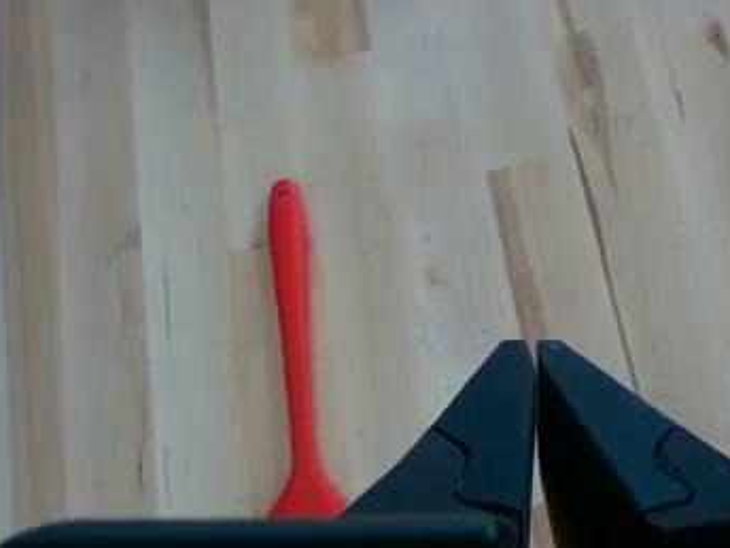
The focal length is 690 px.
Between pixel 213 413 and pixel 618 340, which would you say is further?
pixel 213 413

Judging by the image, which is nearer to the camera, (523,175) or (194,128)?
(523,175)

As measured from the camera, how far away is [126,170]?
1.251 ft

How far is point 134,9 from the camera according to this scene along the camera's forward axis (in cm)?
40.7

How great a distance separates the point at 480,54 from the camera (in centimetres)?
34.8

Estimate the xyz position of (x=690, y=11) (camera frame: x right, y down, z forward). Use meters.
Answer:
(0.164, -0.133, 0.326)

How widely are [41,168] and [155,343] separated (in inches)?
4.74

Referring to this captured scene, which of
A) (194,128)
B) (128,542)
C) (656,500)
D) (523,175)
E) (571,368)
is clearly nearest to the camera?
(128,542)

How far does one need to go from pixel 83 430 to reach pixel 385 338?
0.149 metres

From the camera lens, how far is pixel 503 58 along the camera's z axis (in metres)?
0.345

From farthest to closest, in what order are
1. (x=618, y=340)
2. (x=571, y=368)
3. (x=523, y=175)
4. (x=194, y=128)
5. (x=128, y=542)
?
(x=194, y=128), (x=523, y=175), (x=618, y=340), (x=571, y=368), (x=128, y=542)

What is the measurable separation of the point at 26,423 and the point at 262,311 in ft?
0.407

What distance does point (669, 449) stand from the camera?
0.219 ft

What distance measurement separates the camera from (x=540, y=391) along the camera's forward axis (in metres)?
0.088

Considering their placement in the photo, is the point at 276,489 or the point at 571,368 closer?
the point at 571,368

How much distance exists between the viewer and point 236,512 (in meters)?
0.321

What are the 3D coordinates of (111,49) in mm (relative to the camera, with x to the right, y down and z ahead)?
(-137, -123, 404)

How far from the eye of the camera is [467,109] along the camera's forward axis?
343 millimetres

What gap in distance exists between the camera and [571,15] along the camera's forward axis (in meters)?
0.341

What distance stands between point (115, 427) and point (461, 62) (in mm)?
243

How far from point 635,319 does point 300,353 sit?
153 mm

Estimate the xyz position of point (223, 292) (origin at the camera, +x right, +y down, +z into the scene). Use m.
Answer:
(-0.066, 0.009, 0.350)

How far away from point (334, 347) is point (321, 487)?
6.2 centimetres
